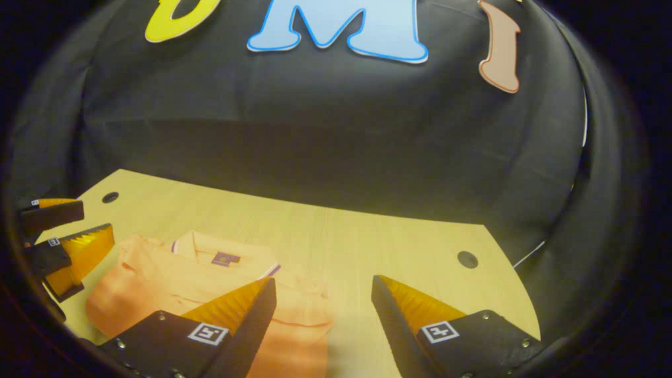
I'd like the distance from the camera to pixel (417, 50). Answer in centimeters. 31.3 centimeters.
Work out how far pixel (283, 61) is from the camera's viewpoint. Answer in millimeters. 334 millimeters.
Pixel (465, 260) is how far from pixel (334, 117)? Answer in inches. 16.3 inches.
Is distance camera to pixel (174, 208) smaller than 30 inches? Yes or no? Yes.
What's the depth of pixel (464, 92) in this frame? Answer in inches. 13.6 inches.
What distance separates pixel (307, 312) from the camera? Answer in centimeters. 22.6 centimeters.
